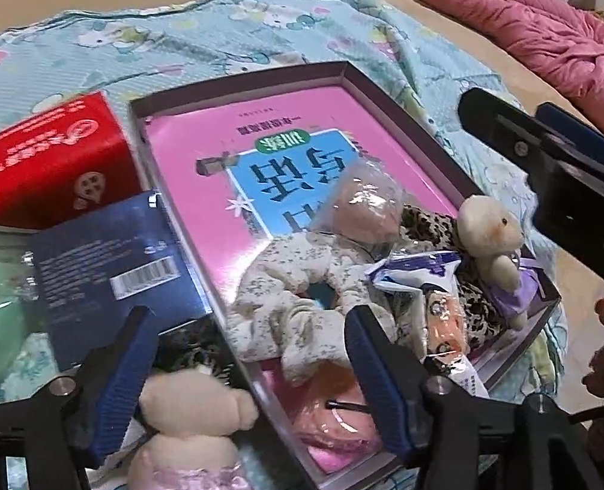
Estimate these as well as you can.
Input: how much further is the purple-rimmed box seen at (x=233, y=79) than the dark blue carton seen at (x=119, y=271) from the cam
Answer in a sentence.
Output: The range offset of the purple-rimmed box seen at (x=233, y=79) beyond the dark blue carton seen at (x=119, y=271) is 0.144 m.
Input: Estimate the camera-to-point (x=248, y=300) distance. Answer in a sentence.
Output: From the viewpoint of this photo, point (x=248, y=300) is 0.193 m away.
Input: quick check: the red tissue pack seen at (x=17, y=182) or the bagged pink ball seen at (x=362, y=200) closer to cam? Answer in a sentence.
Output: The red tissue pack seen at (x=17, y=182) and the bagged pink ball seen at (x=362, y=200) differ in depth, and the closer of them is the red tissue pack.
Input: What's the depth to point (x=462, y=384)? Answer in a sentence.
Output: In this image, the depth of point (x=462, y=384) is roughly 0.167 m.
